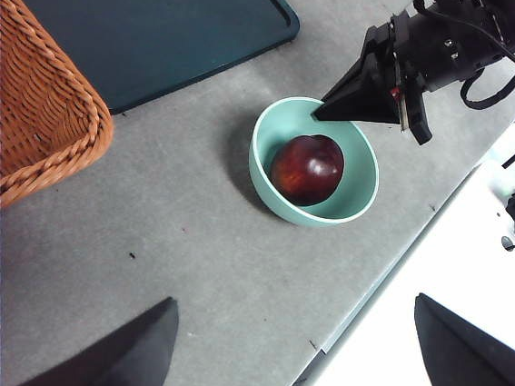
wrist-cam end effector alignment to the wicker basket seen at (55, 120) (meters) ... 0.167 to the left, 0.028 up
gripper lateral delta to the teal bowl seen at (287, 120) (meters) ... 0.010 to the left
side shift to align with the dark maroon plum seen at (307, 165) (meters) ... 0.007 to the right
